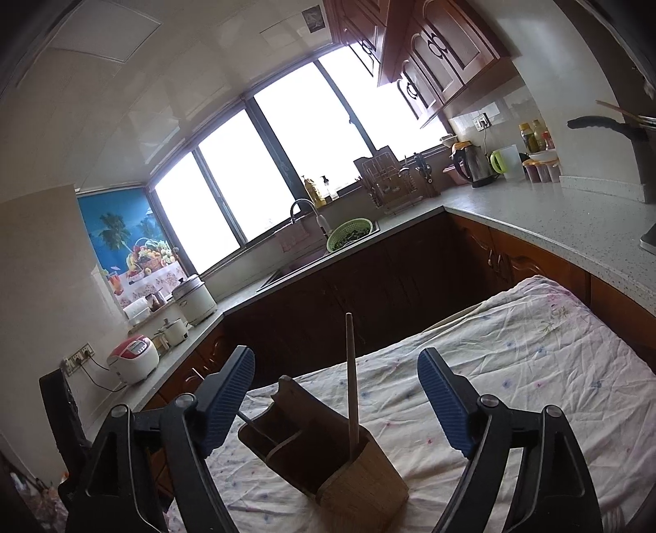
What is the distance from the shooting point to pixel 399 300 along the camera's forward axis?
52.16 inches

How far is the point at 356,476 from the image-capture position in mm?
148

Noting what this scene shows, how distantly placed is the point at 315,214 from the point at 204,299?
98.9 centimetres

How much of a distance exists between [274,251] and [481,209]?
4.949 ft

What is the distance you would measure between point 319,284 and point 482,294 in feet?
2.762

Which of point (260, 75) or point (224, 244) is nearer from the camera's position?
point (260, 75)

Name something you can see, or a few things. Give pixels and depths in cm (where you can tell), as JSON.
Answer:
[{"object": "wooden stick", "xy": [349, 381]}, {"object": "metal handle", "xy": [244, 417]}, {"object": "holder", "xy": [329, 463], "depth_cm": 18.6}]

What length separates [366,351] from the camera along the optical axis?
1471 mm

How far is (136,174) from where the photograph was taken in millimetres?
1698

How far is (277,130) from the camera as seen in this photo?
1.765 metres

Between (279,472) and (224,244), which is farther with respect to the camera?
(224,244)

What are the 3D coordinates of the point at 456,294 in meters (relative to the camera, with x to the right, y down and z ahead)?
(0.667, 0.070, 1.259)

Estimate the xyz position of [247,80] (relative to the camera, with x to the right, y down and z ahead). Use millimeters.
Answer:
(-685, -1605, 1459)

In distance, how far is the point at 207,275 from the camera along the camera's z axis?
2.106m

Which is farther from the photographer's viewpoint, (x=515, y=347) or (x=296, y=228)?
(x=296, y=228)

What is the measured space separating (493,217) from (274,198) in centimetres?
172.0

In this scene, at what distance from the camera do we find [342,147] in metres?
1.755

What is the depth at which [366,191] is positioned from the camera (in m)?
1.494
